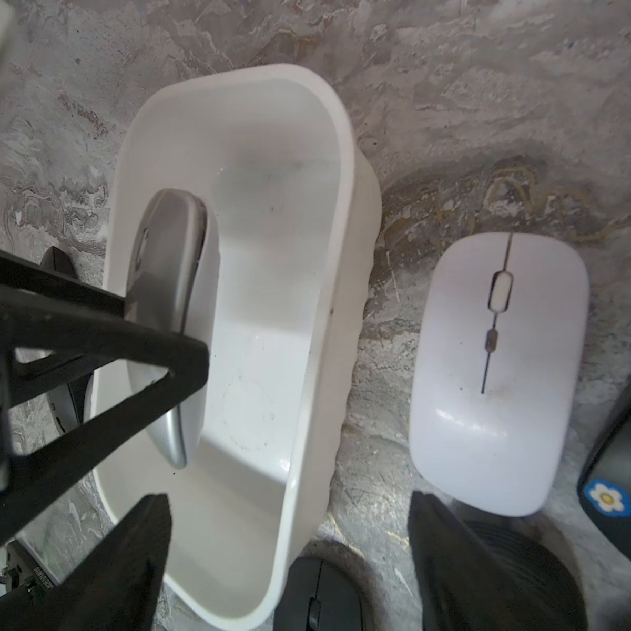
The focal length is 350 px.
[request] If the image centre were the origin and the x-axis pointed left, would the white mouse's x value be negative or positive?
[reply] negative
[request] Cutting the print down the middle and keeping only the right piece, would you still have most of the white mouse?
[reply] yes
